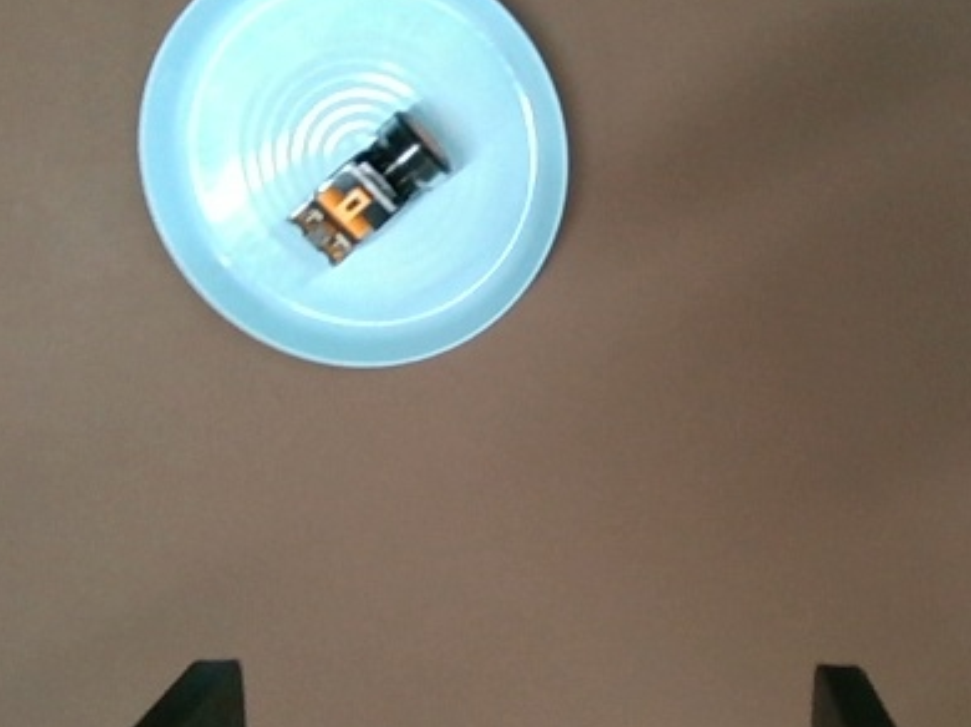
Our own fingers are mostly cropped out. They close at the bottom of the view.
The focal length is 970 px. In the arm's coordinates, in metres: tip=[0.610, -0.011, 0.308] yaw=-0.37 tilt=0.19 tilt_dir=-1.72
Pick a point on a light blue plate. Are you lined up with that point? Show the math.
Light blue plate: pixel (324, 36)
Where the gripper would land: (540, 310)
Offset right in the image ≈ -0.089 m
Offset up in the image ≈ 0.126 m
Image right, in the arm's axes = (cos(yaw), sin(yaw)) = (cos(-0.37), sin(-0.37)) = (0.932, -0.362)
Image up, in the arm's axes = (-sin(yaw), cos(yaw)) = (0.362, 0.932)
Move = offset right × image right + offset up × image up = -0.089 × (0.932, -0.362) + 0.126 × (0.362, 0.932) = (-0.037, 0.150) m
Target = tip + move = (0.610, -0.011) + (-0.037, 0.150) = (0.573, 0.139) m
Distance to move = √((-0.037)² + 0.150²) = 0.154 m
Lined up (within 0.02 m)? 0.154 ≥ 0.02, so no
